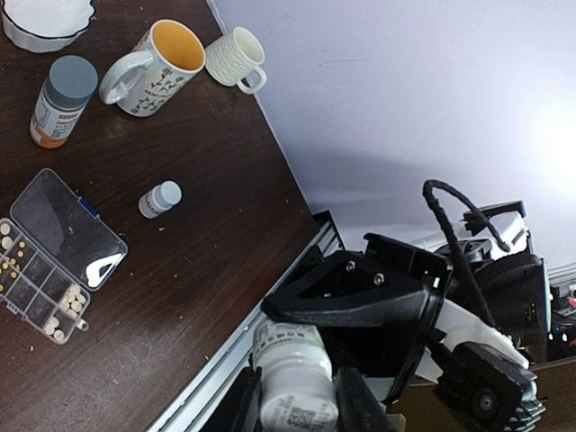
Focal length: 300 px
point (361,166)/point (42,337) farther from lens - Point (361,166).
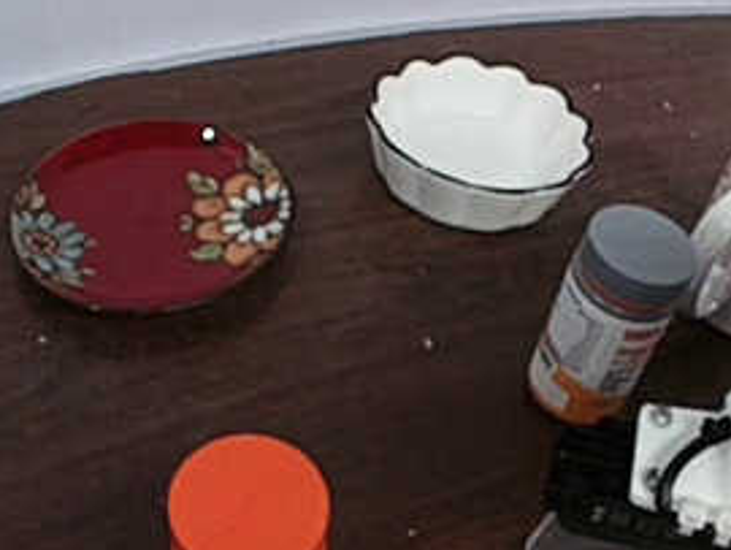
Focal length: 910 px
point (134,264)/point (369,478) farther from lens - Point (134,264).
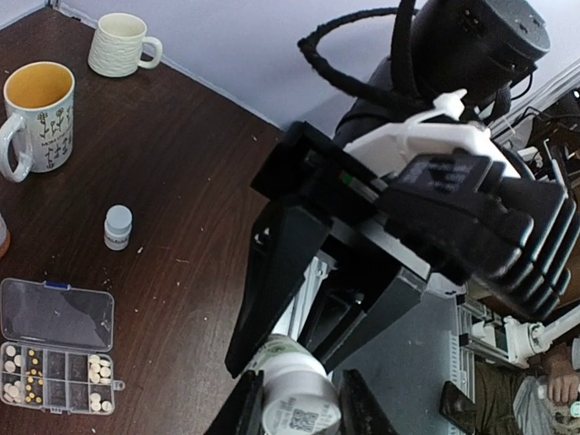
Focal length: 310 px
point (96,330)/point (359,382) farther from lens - Point (96,330).
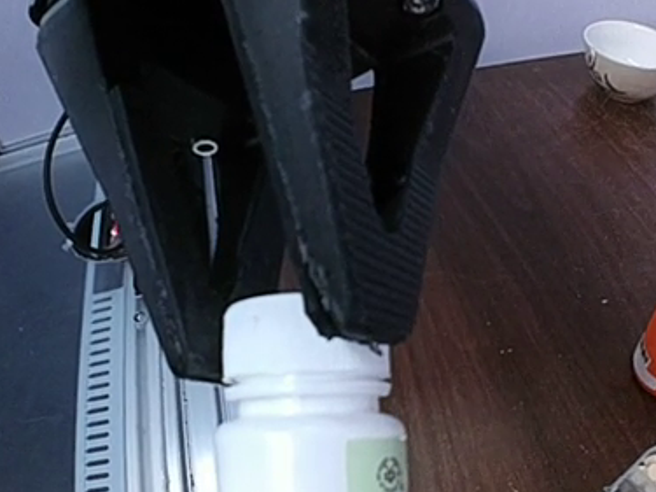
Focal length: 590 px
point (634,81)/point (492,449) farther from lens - Point (634,81).
